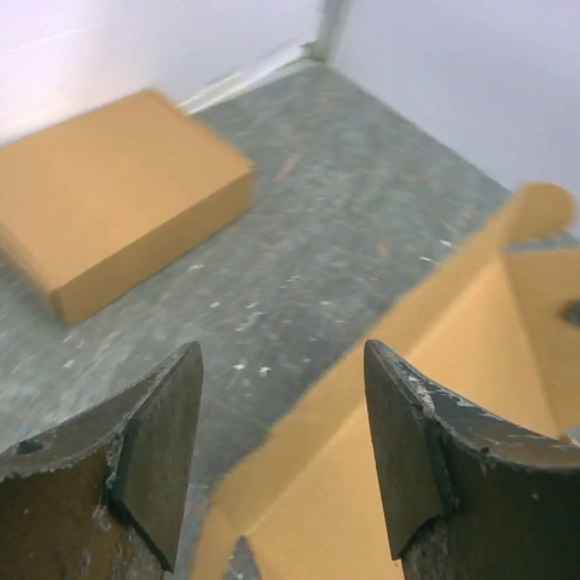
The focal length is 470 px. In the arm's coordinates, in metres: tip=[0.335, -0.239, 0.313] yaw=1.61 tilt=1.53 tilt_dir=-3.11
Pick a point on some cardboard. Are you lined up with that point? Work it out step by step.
Cardboard: pixel (96, 199)
Where the gripper would land, going straight down: (218, 529)
Error right in the picture ≈ -0.146 m
Error up in the picture ≈ 0.280 m
Picture right, in the arm's axes = (cos(yaw), sin(yaw)) = (cos(1.61), sin(1.61)) = (-0.039, 0.999)
Picture up, in the arm's axes = (-sin(yaw), cos(yaw)) = (-0.999, -0.039)
Move = error right × picture right + error up × picture up = -0.146 × (-0.039, 0.999) + 0.280 × (-0.999, -0.039) = (-0.274, -0.157) m
Target = tip + move = (0.335, -0.239) + (-0.274, -0.157) = (0.061, -0.396) m
Length of the move = √((-0.274)² + (-0.157)²) = 0.316 m
Lined up (within 0.02 m)? 0.316 ≥ 0.02, so no
